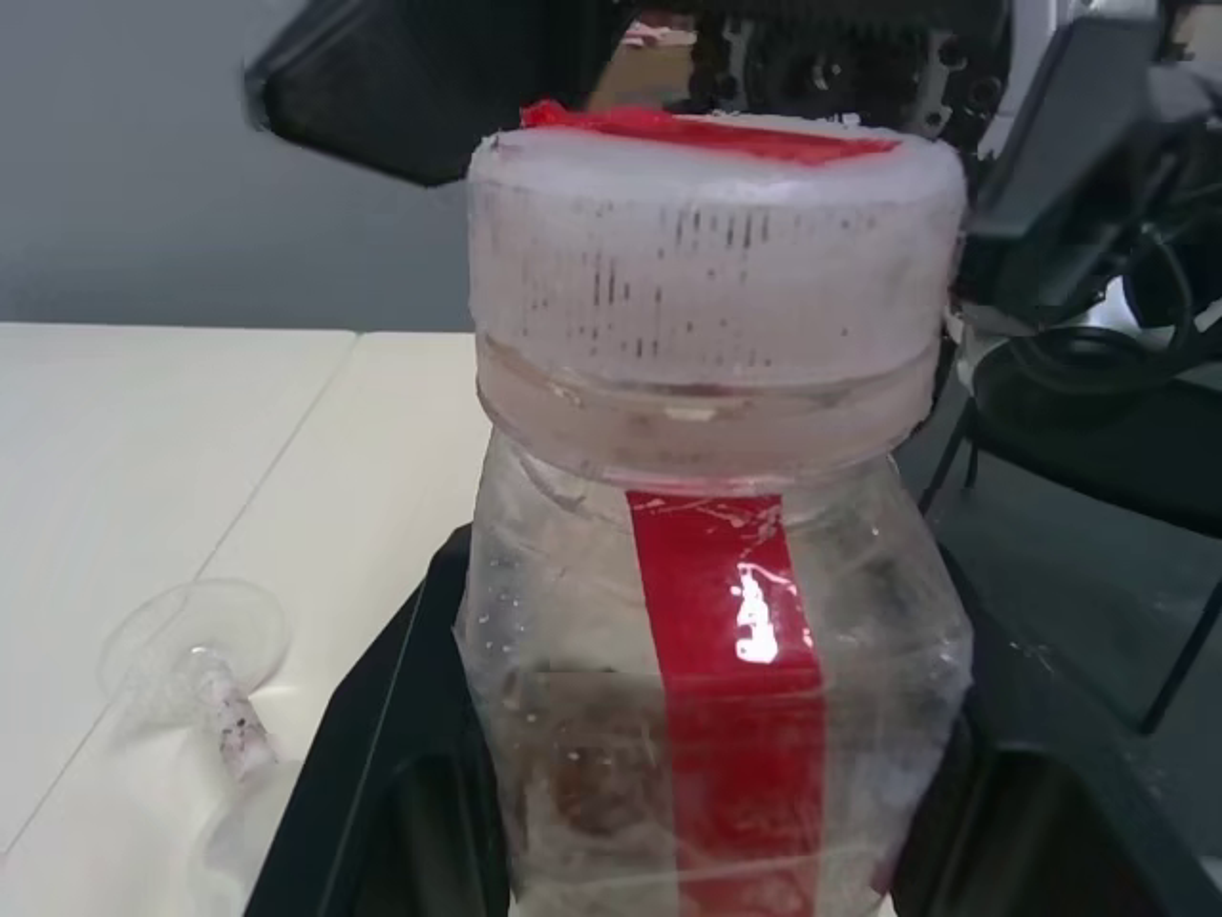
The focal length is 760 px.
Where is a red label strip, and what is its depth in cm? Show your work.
Position in the image: (732, 631)
Endpoints: (666, 711), (822, 691)
Span in pixels = √((822 − 666)² + (711 − 691)²) = 157 px
Real span ≈ 1.2 cm
Depth = focal length × real span ÷ span in pixels = 760 × 1.2 ÷ 157 = 5.8 cm
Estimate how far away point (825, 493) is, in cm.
6.0
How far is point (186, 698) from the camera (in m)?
0.32
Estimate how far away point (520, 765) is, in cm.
6.1
